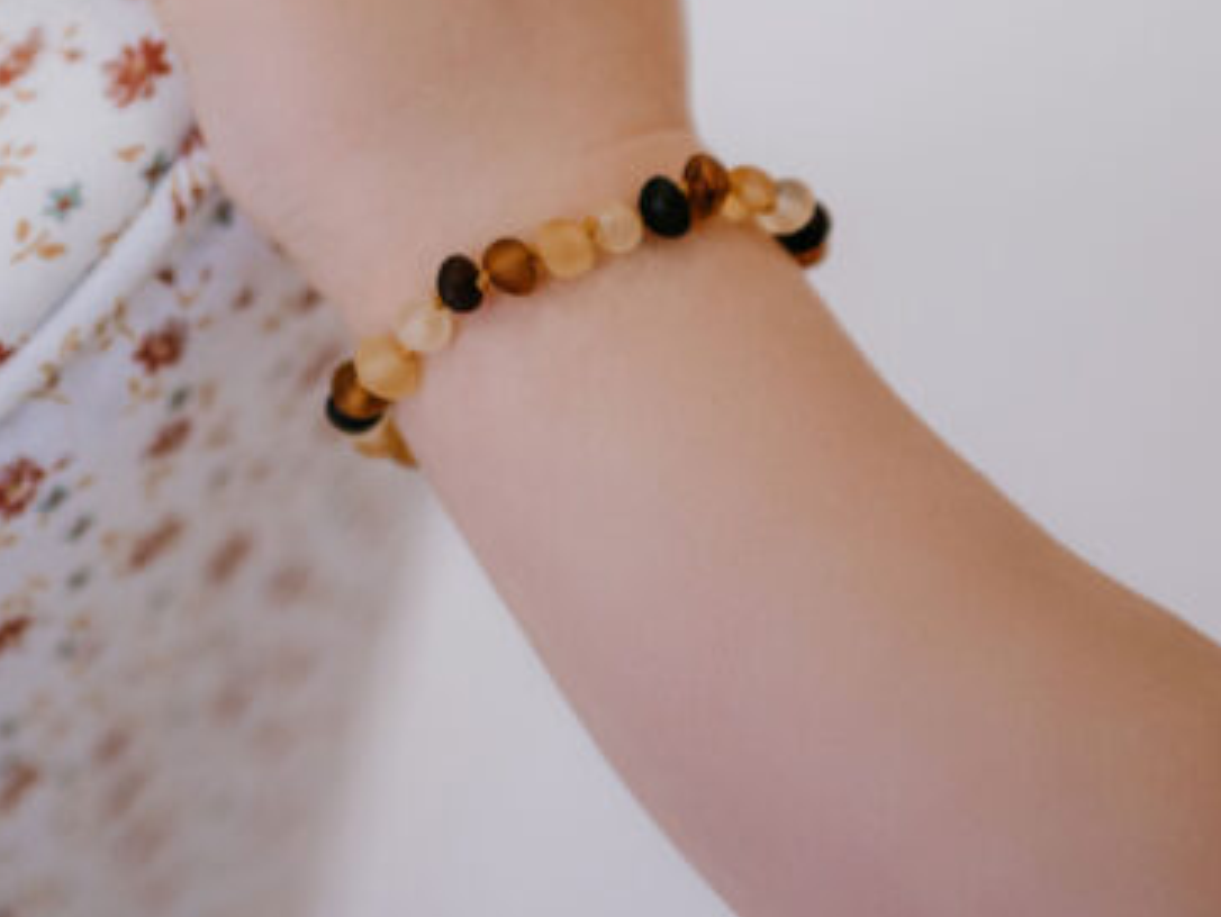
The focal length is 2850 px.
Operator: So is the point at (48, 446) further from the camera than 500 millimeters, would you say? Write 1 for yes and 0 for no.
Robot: 0
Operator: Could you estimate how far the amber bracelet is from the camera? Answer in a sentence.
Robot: The depth at the amber bracelet is 263 millimeters.
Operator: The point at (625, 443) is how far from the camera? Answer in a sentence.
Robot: The range from the camera to the point at (625, 443) is 262 millimeters.
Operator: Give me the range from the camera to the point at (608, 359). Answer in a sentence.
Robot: The point at (608, 359) has a depth from the camera of 265 millimeters.
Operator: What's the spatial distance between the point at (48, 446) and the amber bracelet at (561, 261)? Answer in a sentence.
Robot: The segment joining the point at (48, 446) and the amber bracelet at (561, 261) has a length of 50 millimeters.
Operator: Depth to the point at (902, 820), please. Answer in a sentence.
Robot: The estimated depth of the point at (902, 820) from the camera is 253 millimeters.
